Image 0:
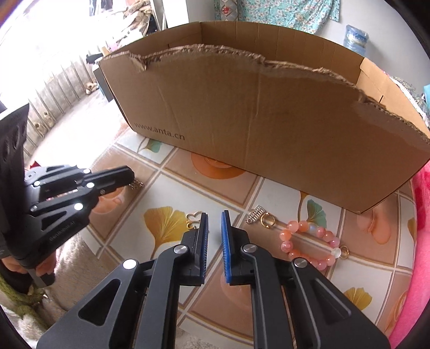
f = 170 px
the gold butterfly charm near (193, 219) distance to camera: 138 mm.
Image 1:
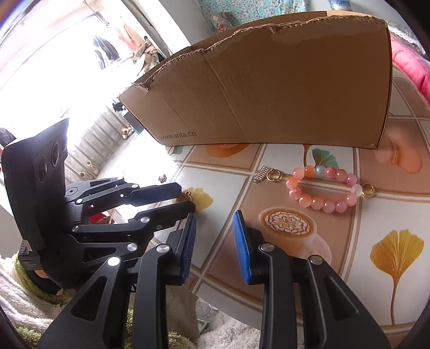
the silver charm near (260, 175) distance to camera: 143 mm.
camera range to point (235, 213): 116 mm.
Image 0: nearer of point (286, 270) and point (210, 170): Point (286, 270).
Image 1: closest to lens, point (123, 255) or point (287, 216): Point (123, 255).
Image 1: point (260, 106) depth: 124 mm.
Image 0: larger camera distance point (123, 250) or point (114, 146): Point (114, 146).
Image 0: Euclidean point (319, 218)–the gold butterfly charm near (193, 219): 114 mm.
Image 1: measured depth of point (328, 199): 95 mm.
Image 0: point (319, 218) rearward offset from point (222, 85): 36 mm.
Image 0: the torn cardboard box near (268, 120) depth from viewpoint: 96 mm.
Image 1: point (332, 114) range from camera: 96 mm.
